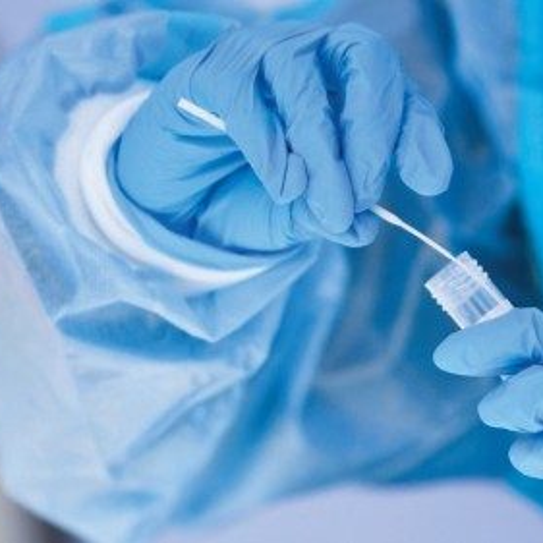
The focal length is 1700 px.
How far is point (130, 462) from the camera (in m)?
0.680
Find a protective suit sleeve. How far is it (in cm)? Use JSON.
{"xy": [85, 304], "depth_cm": 65.3}
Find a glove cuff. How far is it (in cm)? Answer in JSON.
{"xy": [130, 217], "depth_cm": 65.3}
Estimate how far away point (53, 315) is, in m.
0.655
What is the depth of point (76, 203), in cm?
65.3
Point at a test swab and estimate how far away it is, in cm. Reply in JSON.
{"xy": [410, 230], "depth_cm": 63.4}
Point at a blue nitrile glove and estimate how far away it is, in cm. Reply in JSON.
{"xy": [283, 140], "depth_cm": 60.5}
